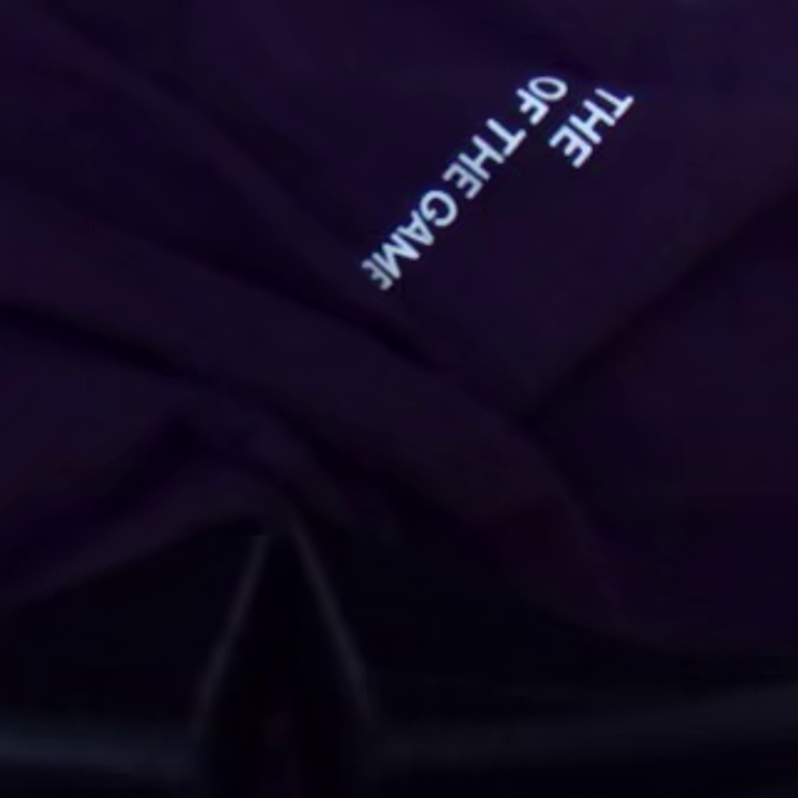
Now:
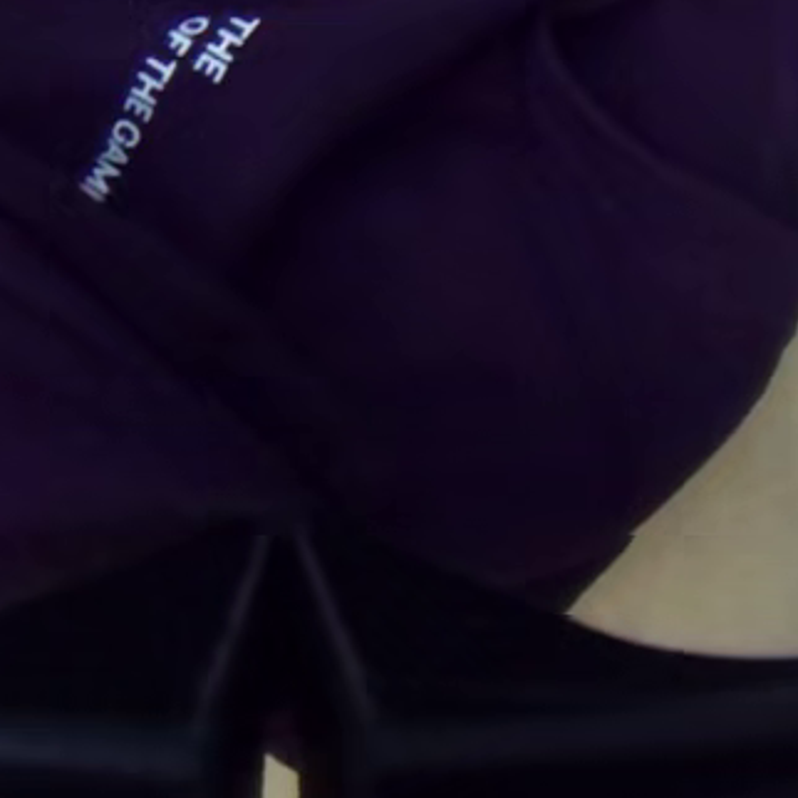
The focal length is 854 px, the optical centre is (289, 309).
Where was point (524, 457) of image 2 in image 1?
out of view
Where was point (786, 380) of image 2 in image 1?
out of view
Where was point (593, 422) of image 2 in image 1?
out of view
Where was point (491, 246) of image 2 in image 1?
out of view
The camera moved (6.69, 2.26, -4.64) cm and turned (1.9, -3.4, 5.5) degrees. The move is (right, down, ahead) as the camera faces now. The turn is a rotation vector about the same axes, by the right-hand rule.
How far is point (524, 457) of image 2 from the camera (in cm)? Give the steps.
Same point in image 1: out of view, so can't triangulate
Depth by eye ≈ 17.4 cm
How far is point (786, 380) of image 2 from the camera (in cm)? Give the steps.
Same point in image 1: out of view, so can't triangulate
Depth by eye ≈ 20.3 cm
